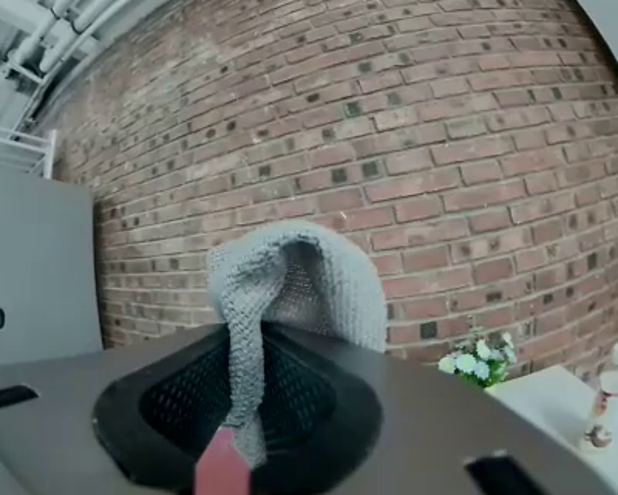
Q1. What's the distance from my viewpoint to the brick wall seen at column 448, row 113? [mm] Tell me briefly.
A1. Close to 534 millimetres.

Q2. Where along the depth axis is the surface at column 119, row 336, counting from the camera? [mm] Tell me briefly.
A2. Roughly 768 millimetres from the viewpoint.

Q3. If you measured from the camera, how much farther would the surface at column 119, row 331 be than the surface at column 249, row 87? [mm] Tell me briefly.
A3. by 151 millimetres

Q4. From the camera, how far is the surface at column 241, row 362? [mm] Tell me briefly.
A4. Around 96 millimetres.

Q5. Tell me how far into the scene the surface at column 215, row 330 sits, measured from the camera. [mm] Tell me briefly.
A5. Somewhere near 94 millimetres.

